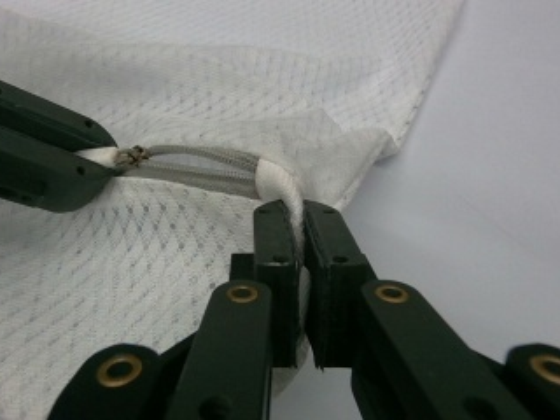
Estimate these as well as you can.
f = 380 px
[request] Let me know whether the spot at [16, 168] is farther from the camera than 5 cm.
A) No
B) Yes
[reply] B)
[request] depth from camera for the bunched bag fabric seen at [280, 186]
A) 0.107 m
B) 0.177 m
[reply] A)
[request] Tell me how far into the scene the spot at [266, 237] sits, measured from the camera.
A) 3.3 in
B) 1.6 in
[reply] A)
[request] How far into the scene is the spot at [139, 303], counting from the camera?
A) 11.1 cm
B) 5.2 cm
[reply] A)
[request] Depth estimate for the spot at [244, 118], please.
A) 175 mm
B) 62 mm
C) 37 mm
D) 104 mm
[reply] A)
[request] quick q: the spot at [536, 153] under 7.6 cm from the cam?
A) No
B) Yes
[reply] A)
